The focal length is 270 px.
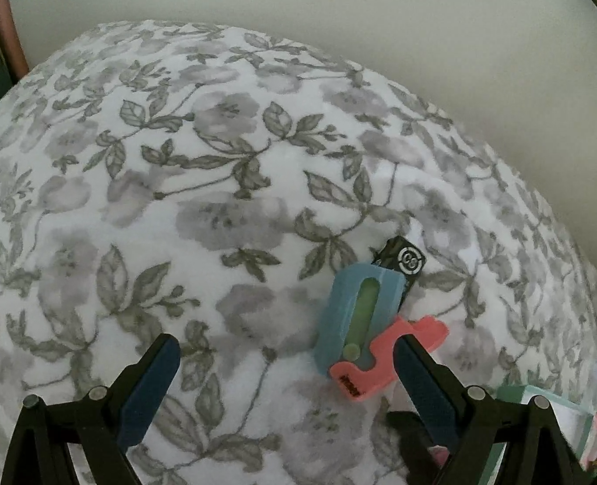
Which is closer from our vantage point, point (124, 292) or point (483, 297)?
point (124, 292)

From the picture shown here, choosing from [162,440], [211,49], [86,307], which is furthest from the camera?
[211,49]

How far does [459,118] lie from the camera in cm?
31.4

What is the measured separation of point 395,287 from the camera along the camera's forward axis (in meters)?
0.14

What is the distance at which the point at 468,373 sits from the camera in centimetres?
16.4

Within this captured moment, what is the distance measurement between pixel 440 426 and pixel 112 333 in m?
0.18

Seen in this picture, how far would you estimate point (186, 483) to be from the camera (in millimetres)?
105

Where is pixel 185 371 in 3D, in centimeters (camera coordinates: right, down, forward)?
(-6.6, 7.5, 13.5)

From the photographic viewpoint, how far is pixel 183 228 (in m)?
0.17

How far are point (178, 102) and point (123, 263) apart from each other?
16.6 centimetres

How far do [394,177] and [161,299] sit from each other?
0.668ft

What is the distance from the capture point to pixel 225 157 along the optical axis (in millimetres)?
200

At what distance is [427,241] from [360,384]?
123mm

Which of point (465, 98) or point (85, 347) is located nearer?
point (85, 347)

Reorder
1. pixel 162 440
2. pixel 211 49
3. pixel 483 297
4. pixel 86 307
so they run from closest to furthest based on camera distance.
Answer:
pixel 162 440 < pixel 86 307 < pixel 483 297 < pixel 211 49

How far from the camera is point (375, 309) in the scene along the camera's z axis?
13.9 cm

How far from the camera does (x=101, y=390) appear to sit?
0.191ft

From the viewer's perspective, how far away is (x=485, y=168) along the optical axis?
264 mm

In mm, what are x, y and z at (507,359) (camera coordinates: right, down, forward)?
(194, 102, 174)

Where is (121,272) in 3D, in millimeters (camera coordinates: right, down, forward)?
(-116, 18, 150)

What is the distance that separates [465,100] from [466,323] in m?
0.30

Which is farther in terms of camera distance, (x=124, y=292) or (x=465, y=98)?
(x=465, y=98)

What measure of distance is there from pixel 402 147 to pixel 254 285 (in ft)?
0.64
